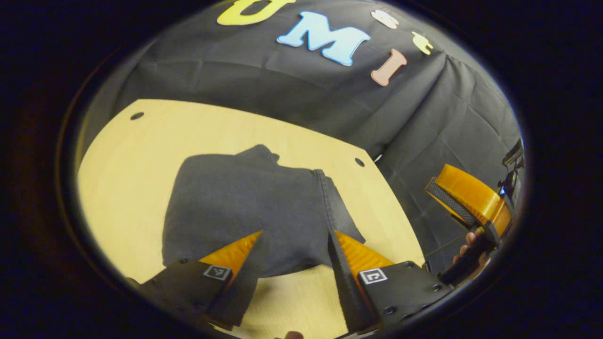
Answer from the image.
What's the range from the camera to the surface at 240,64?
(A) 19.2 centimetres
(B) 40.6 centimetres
B
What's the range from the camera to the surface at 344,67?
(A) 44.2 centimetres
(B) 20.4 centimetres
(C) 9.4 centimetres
A
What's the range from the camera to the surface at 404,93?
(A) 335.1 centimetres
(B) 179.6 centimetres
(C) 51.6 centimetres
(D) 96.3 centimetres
C
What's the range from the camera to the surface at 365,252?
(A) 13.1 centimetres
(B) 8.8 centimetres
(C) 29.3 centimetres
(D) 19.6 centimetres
B
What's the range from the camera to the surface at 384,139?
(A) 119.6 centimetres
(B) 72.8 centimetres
B
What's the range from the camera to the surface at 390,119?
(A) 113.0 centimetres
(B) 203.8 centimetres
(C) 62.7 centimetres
C
